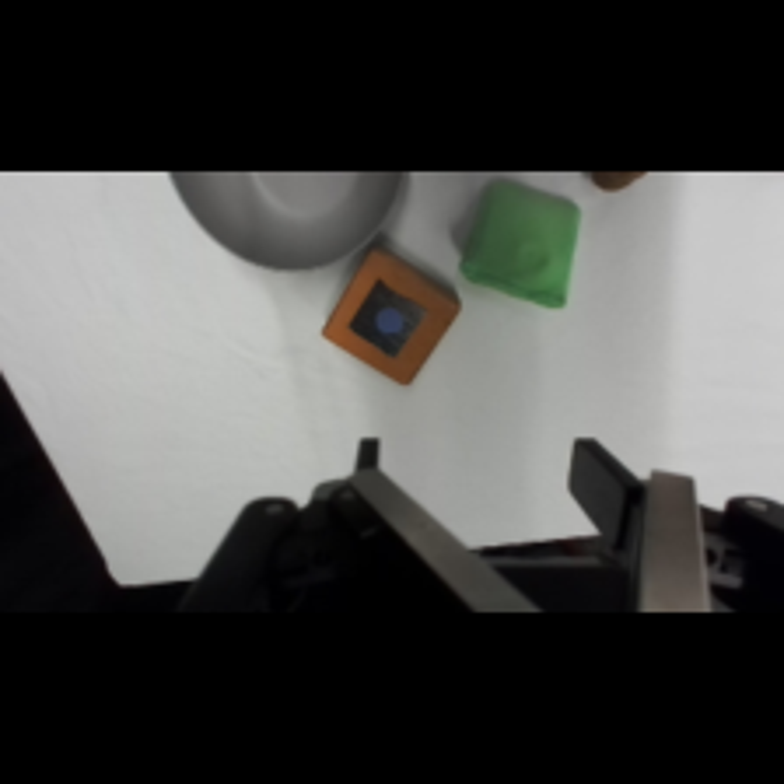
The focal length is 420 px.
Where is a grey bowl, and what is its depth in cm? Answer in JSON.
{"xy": [267, 218], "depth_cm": 36.4}
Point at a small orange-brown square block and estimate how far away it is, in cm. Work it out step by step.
Pixel: (390, 316)
Endpoints: (350, 289), (435, 346)
Size in pixels = √((435 - 350)² + (346 - 289)²) = 102 px
Real size ≈ 8.7 cm
Depth = focal length × real size / size in pixels = 420 × 8.7 / 102 = 35.8 cm
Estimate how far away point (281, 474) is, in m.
0.47
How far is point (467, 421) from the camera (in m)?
0.43
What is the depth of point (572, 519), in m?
0.46
